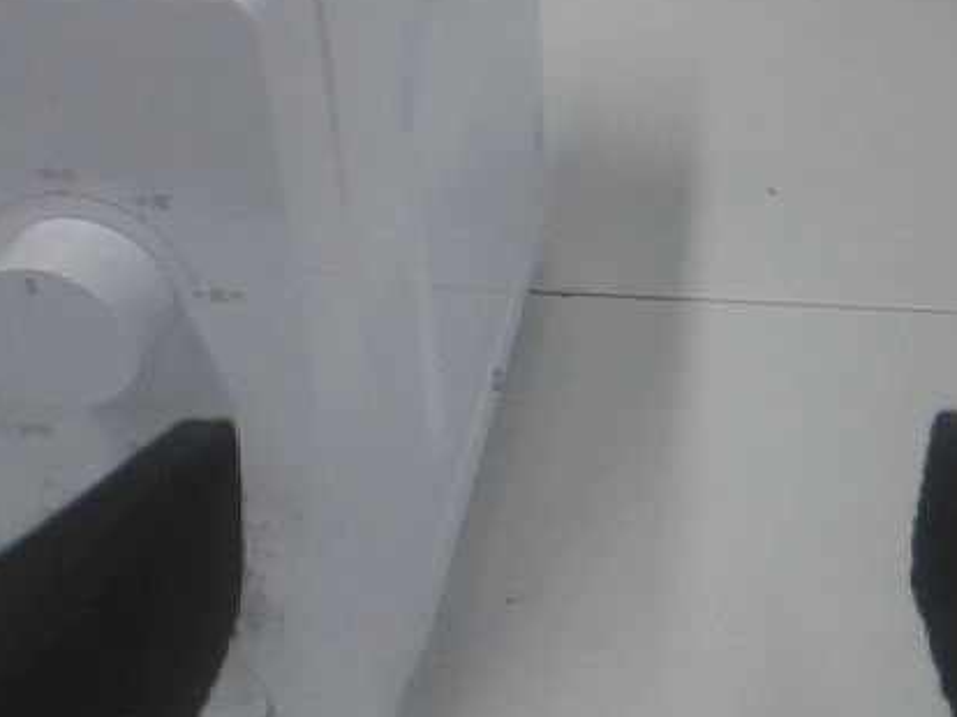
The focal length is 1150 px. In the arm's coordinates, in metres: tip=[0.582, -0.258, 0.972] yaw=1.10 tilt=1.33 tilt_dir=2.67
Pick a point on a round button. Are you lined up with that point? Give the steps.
Round button: pixel (75, 301)
Where the gripper would land if lowered vertically: below the picture
Offset right in the picture ≈ -0.099 m
Offset up in the picture ≈ 0.100 m
Picture right, in the arm's axes = (cos(yaw), sin(yaw)) = (cos(1.10), sin(1.10)) = (0.454, 0.891)
Picture up, in the arm's axes = (-sin(yaw), cos(yaw)) = (-0.891, 0.454)
Move = offset right * picture right + offset up * picture up = -0.099 * (0.454, 0.891) + 0.100 * (-0.891, 0.454) = (-0.134, -0.043) m
Target = tip + move = (0.582, -0.258) + (-0.134, -0.043) = (0.448, -0.301) m
Distance to move = sqrt((-0.134)^2 + (-0.043)^2) = 0.141 m
Lined up (within 0.02 m)? 0.141 >= 0.02, so no
